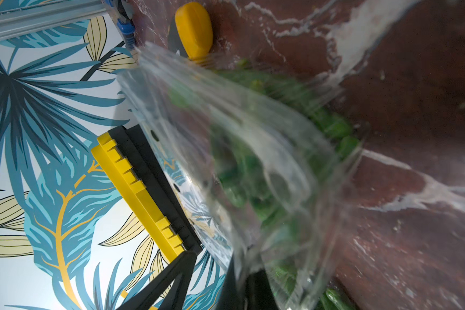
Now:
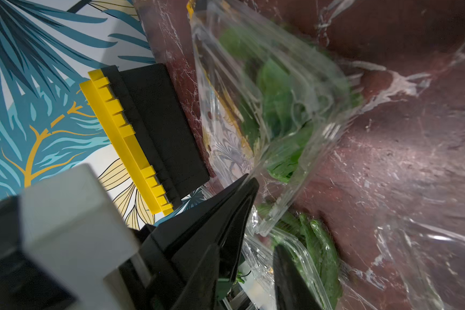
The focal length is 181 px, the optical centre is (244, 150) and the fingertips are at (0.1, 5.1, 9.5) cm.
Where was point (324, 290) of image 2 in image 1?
out of view
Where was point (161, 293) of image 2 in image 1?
out of view
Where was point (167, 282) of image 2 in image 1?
out of view
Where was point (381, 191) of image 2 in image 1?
out of view
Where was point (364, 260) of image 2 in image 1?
out of view
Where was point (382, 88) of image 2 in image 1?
[410, 190]
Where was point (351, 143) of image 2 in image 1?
[376, 240]
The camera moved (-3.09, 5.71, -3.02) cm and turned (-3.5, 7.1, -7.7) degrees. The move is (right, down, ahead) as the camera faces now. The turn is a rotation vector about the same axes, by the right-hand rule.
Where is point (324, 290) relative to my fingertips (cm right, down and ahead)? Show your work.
Match in image 1: out of view, so can't triangulate
Depth: about 22.8 cm
Right of the camera: about 10.0 cm
Down from the camera: about 16.4 cm
From the fingertips = (right, down, depth) - fingertips = (10.0, 16.4, 22.8) - (0.1, 5.1, 9.5) = (9.9, 11.3, 13.3) cm
Between the fingers? no
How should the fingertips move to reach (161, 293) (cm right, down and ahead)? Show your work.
Match in image 1: out of view, so can't triangulate
Depth: about 10.6 cm
Right of the camera: about -4.9 cm
Down from the camera: about 7.8 cm
From the fingertips = (right, down, depth) - fingertips = (-4.9, 7.8, 10.6) - (0.1, 5.1, 9.5) = (-5.0, 2.7, 1.1) cm
Between the fingers? no
